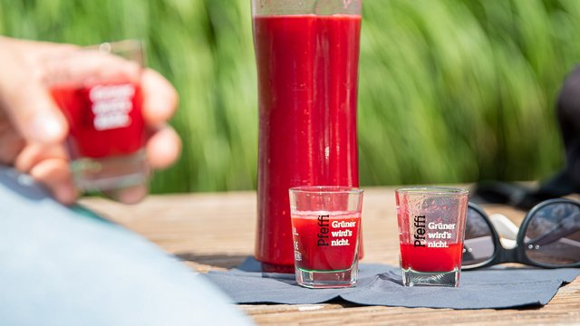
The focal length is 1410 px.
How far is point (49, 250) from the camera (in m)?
0.709
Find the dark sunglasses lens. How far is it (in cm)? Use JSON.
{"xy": [477, 240], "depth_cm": 92.7}
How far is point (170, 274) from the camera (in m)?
0.718
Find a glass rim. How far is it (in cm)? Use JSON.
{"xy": [325, 189], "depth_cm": 85.7}
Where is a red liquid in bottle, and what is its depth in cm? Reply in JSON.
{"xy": [303, 118], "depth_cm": 90.8}
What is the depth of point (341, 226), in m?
0.838
